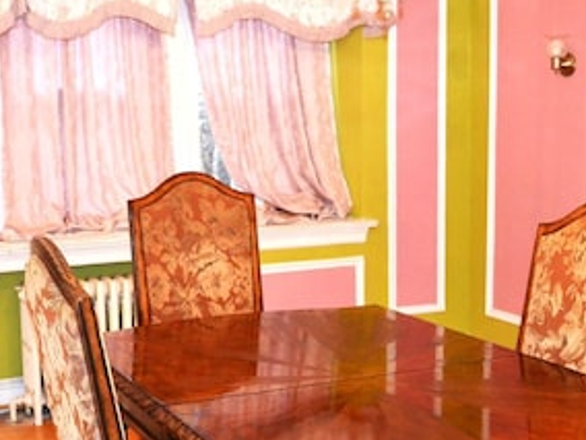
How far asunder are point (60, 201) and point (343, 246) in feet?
4.68

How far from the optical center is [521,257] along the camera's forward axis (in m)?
5.53

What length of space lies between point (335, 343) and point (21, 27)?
253cm

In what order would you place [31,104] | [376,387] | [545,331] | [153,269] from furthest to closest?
[31,104] > [153,269] > [545,331] > [376,387]

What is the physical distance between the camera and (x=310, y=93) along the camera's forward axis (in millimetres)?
5414

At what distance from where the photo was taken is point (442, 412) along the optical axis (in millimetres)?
2401

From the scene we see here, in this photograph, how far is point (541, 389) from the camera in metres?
2.57

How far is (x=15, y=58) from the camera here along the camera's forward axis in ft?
16.0

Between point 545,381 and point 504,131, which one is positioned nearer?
point 545,381

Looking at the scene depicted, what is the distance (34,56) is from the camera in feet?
16.1

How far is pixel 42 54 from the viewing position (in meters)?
4.92

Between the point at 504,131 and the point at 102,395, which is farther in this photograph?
the point at 504,131

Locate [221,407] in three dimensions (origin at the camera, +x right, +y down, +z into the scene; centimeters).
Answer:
(-16, 42, 244)

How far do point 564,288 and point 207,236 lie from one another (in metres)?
1.26

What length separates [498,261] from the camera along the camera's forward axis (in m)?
5.69

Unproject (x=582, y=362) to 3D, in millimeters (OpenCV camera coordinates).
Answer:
(773, 380, 2939)

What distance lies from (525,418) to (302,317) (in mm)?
1179

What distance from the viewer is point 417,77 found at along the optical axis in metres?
5.66

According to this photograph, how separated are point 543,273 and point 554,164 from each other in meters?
2.23

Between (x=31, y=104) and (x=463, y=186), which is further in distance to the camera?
(x=463, y=186)

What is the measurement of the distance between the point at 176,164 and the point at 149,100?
34 centimetres

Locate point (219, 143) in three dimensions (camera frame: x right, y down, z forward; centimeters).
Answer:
(-35, -37, 526)

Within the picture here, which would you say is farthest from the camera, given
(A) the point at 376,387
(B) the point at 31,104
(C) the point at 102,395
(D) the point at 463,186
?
(D) the point at 463,186
